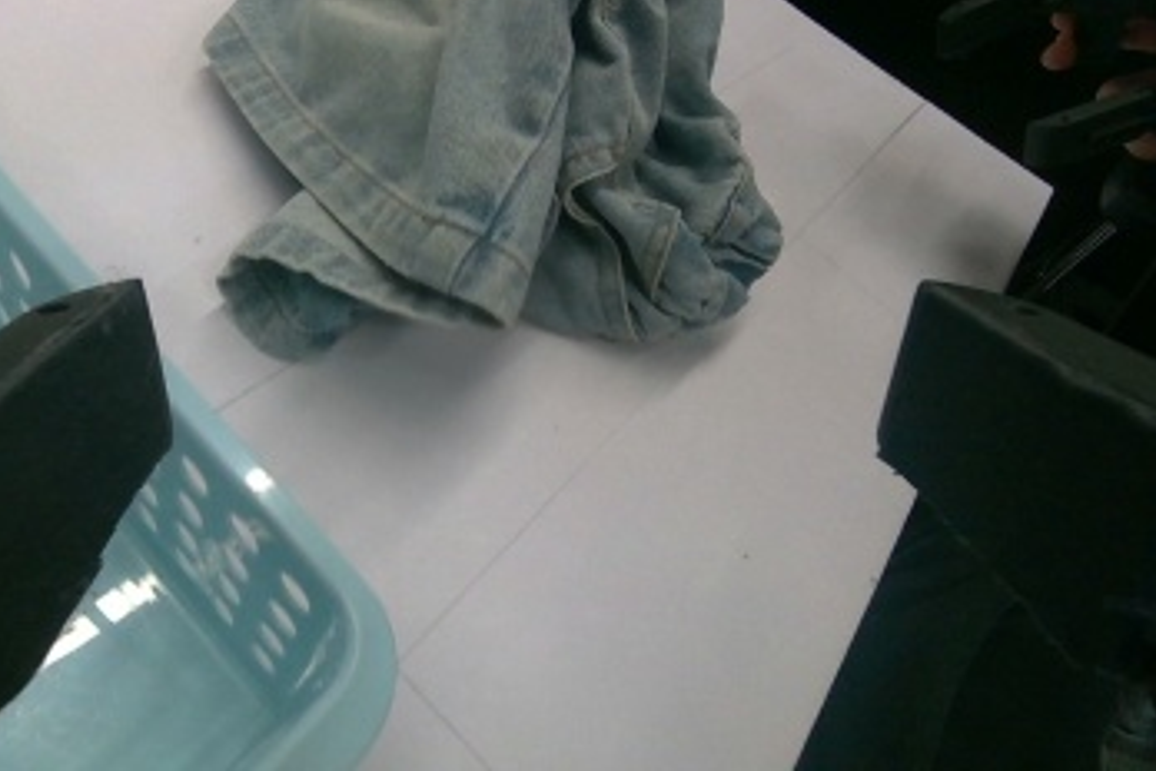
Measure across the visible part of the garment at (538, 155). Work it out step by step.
Real size ~ 16.1 cm
Edges: (288, 167), (740, 147)
Size in pixels = sqrt((740 - 288)**2 + (167 - 147)**2) = 452 px
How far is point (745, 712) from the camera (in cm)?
22.3
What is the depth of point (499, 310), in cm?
19.4
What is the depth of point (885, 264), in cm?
39.0
